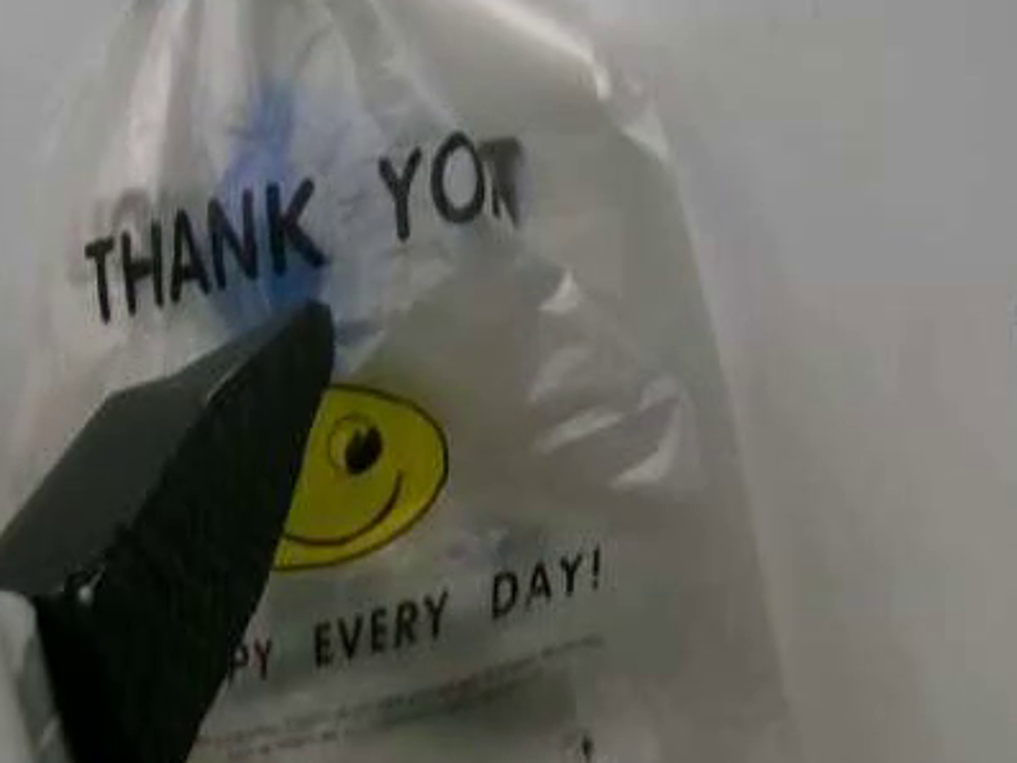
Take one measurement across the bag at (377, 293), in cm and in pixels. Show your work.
Actual span ≈ 31.7 cm
Endpoints: (34, 358), (686, 236)
Span in pixels = √((686 − 34)² + (358 − 236)²) = 663 px
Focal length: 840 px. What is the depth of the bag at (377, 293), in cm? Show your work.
Depth = focal length × actual span ÷ span in pixels = 840 × 31.7 ÷ 663 = 40.2 cm
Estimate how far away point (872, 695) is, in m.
0.42
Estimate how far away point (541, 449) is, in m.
0.40
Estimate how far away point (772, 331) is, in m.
0.40
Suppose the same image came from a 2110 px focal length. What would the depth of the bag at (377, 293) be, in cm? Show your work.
Depth = focal length × actual span ÷ span in pixels = 2110 × 31.7 ÷ 663 = 100.9 cm
